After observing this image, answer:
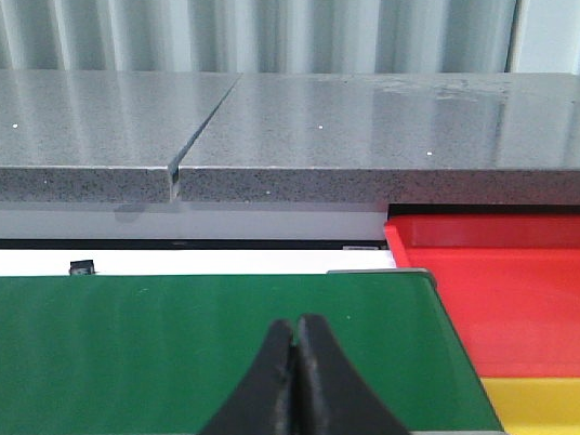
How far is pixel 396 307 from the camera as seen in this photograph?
13.74 inches

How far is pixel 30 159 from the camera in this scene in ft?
1.802

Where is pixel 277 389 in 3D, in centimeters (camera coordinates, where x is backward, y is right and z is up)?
(-8.4, -0.2, -2.7)

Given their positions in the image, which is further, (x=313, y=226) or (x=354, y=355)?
(x=313, y=226)

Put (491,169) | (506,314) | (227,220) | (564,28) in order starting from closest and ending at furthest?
(506,314) < (491,169) < (227,220) < (564,28)

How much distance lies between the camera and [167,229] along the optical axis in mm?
574

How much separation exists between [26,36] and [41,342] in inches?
38.38

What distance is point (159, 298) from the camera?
0.363m

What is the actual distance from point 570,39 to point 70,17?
0.973m

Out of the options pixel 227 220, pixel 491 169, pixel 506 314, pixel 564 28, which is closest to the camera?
pixel 506 314

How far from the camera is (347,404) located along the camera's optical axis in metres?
0.079

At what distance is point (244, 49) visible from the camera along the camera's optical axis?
1073 millimetres

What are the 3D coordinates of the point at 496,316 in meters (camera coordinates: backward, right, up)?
(-0.454, 0.175, -0.084)

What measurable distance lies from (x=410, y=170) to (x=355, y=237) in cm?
9.8

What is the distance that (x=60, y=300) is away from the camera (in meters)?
0.362

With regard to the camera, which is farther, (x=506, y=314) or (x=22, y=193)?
(x=22, y=193)

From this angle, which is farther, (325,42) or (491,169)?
(325,42)

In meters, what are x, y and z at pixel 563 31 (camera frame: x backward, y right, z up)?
(-1.007, 0.515, 0.350)

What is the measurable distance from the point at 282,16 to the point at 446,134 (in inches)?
22.08

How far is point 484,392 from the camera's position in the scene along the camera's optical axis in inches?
11.01

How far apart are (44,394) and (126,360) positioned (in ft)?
0.142

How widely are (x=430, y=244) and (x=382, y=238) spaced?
5.0cm

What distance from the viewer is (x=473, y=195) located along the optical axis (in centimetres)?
53.3
